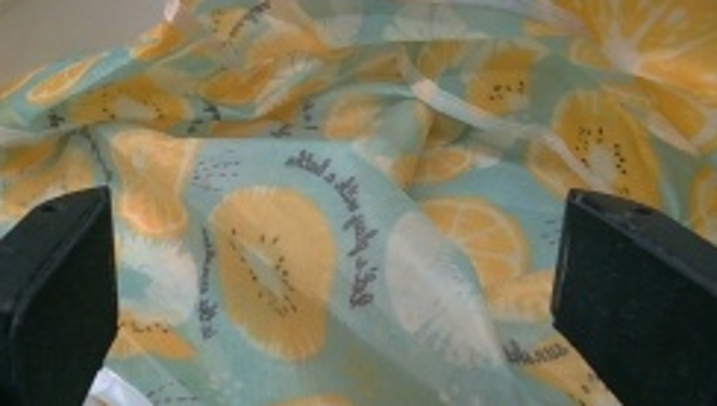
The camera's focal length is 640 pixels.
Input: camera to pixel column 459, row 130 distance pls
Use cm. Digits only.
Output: 23.5
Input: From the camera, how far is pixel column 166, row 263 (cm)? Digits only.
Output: 19.6
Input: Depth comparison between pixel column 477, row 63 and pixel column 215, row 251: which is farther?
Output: pixel column 477, row 63
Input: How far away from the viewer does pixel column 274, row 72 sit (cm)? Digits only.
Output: 25.5
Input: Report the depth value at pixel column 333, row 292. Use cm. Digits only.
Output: 15.5
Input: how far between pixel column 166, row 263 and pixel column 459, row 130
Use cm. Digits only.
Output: 11.3
